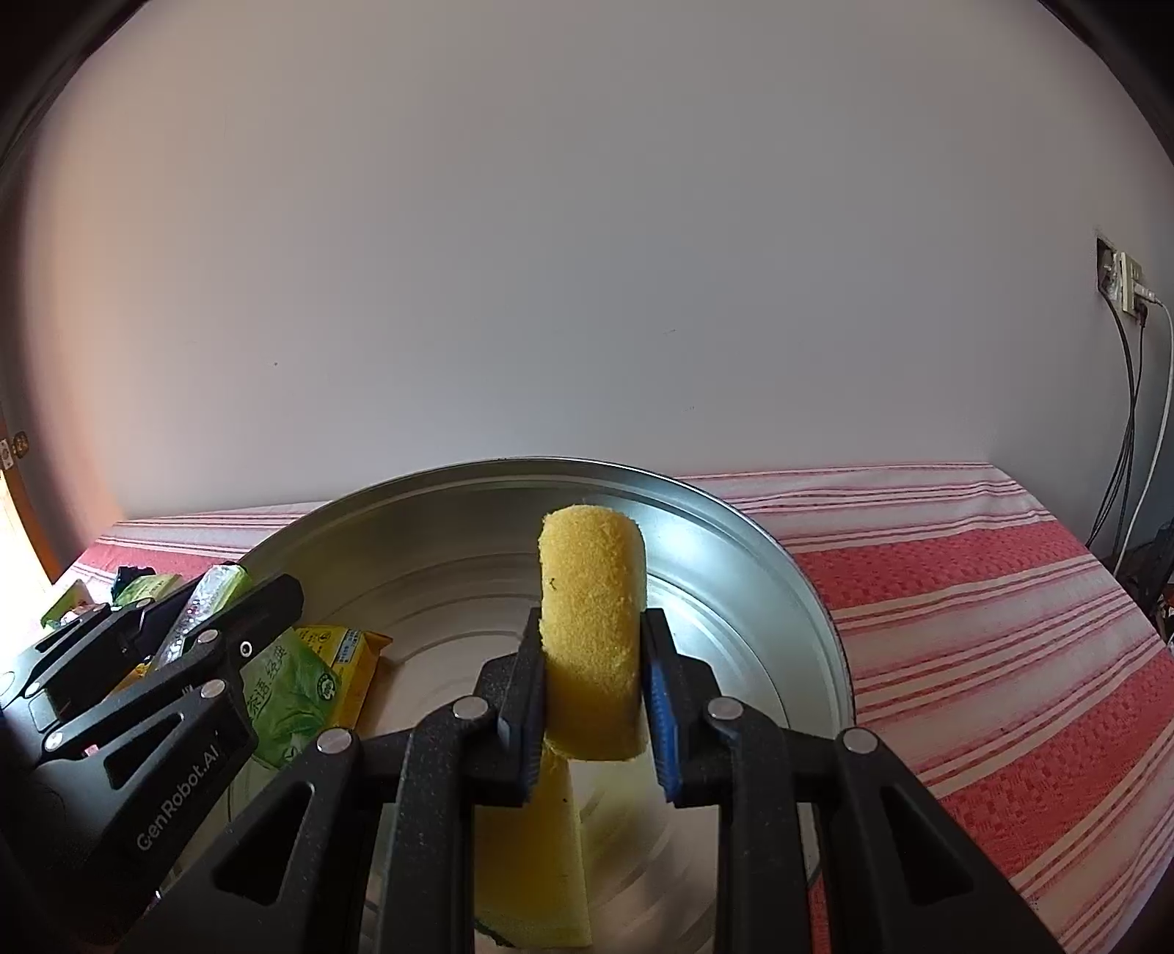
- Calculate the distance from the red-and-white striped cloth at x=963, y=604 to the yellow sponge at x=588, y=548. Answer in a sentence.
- I'd say 23.5 cm.
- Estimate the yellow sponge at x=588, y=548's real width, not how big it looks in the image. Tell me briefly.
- 2.3 cm, roughly.
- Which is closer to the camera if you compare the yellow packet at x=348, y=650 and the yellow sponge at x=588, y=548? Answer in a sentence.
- That's the yellow sponge.
